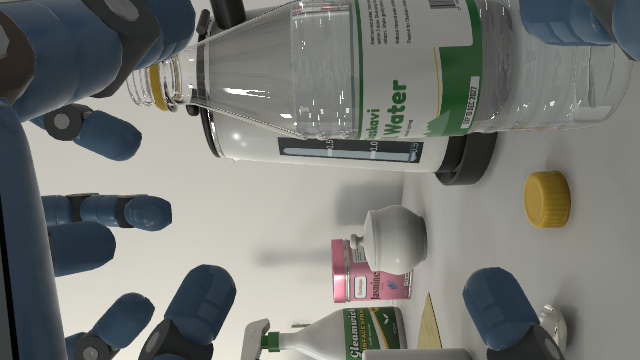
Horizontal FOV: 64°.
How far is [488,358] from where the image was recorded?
18.4cm

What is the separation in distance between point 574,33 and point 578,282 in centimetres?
18.0

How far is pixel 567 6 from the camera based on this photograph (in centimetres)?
11.8

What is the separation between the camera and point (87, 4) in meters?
0.105

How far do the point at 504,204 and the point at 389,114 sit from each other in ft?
0.607

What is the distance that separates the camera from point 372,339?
825 mm

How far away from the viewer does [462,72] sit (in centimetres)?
20.6

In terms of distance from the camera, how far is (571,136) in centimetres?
26.3

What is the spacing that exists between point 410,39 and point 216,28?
8.98 inches

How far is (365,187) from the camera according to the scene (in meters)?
0.807

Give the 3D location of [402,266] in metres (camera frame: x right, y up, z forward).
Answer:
(0.101, -0.106, 0.629)

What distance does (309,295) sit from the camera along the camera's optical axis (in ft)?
3.310

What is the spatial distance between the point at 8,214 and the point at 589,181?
0.249m

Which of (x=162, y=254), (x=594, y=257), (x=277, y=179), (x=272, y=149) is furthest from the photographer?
(x=162, y=254)

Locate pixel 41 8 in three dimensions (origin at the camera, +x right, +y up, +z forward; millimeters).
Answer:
(-51, 31, 93)

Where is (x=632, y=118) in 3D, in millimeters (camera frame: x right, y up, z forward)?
(129, 25, 212)

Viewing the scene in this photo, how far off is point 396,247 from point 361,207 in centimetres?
22.4

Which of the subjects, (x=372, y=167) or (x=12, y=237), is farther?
(x=372, y=167)

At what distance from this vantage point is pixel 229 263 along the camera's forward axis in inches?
36.67

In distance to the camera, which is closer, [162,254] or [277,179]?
[277,179]

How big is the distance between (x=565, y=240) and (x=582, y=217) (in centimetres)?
2.3

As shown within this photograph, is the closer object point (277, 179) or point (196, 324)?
point (196, 324)

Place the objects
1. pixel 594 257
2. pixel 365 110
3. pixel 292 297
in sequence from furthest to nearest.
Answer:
pixel 292 297 > pixel 594 257 > pixel 365 110
